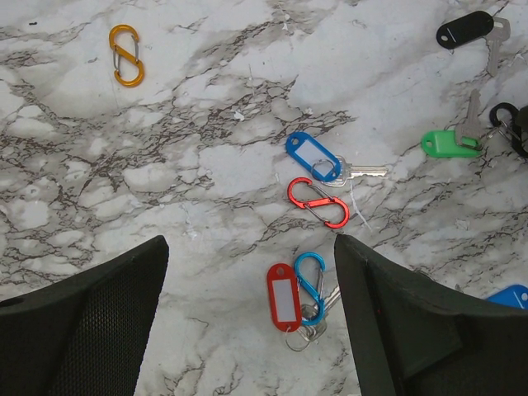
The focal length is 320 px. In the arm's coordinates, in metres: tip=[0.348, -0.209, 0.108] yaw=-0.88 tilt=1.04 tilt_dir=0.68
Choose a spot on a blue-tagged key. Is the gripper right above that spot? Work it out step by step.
Blue-tagged key: at (303, 148)
Where the gripper would land: (254, 248)
Error right in the image ≈ 0.038 m
Error up in the image ≈ 0.076 m
Image right, in the arm's axes = (cos(yaw), sin(yaw)) = (cos(-0.88), sin(-0.88)) = (0.637, -0.771)
Image up, in the arm's axes = (-sin(yaw), cos(yaw)) = (0.771, 0.637)
Move = error right * image right + error up * image up = 0.038 * (0.637, -0.771) + 0.076 * (0.771, 0.637) = (0.083, 0.019) m
Goal = tip + move = (0.348, -0.209) + (0.083, 0.019) = (0.431, -0.190) m
Length of the move = sqrt(0.083^2 + 0.019^2) = 0.085 m
Lined up (within 0.02 m)? 0.085 >= 0.02, so no
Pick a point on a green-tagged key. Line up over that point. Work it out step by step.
Green-tagged key: at (439, 143)
Where the gripper would land: (254, 248)
Error right in the image ≈ 0.146 m
Error up in the image ≈ 0.081 m
Image right, in the arm's axes = (cos(yaw), sin(yaw)) = (cos(-0.88), sin(-0.88)) = (0.637, -0.771)
Image up, in the arm's axes = (-sin(yaw), cos(yaw)) = (0.771, 0.637)
Move = error right * image right + error up * image up = 0.146 * (0.637, -0.771) + 0.081 * (0.771, 0.637) = (0.155, -0.061) m
Goal = tip + move = (0.348, -0.209) + (0.155, -0.061) = (0.503, -0.270) m
Length of the move = sqrt(0.155^2 + (-0.061)^2) = 0.167 m
Lined up before moving (within 0.02 m)? 0.167 >= 0.02, so no
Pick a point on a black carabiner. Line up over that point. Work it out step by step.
Black carabiner: at (497, 121)
Where the gripper would land: (254, 248)
Error right in the image ≈ 0.194 m
Error up in the image ≈ 0.098 m
Image right, in the arm's axes = (cos(yaw), sin(yaw)) = (cos(-0.88), sin(-0.88)) = (0.637, -0.771)
Image up, in the arm's axes = (-sin(yaw), cos(yaw)) = (0.771, 0.637)
Move = error right * image right + error up * image up = 0.194 * (0.637, -0.771) + 0.098 * (0.771, 0.637) = (0.199, -0.087) m
Goal = tip + move = (0.348, -0.209) + (0.199, -0.087) = (0.547, -0.296) m
Length of the move = sqrt(0.199^2 + (-0.087)^2) = 0.217 m
Lined up before moving (within 0.02 m)? 0.217 >= 0.02, so no
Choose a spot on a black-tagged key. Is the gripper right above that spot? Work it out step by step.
Black-tagged key: at (475, 25)
Where the gripper would land: (254, 248)
Error right in the image ≈ 0.184 m
Error up in the image ≈ 0.182 m
Image right, in the arm's axes = (cos(yaw), sin(yaw)) = (cos(-0.88), sin(-0.88)) = (0.637, -0.771)
Image up, in the arm's axes = (-sin(yaw), cos(yaw)) = (0.771, 0.637)
Move = error right * image right + error up * image up = 0.184 * (0.637, -0.771) + 0.182 * (0.771, 0.637) = (0.258, -0.026) m
Goal = tip + move = (0.348, -0.209) + (0.258, -0.026) = (0.606, -0.235) m
Length of the move = sqrt(0.258^2 + (-0.026)^2) = 0.259 m
Lined up (within 0.02 m)? 0.259 >= 0.02, so no
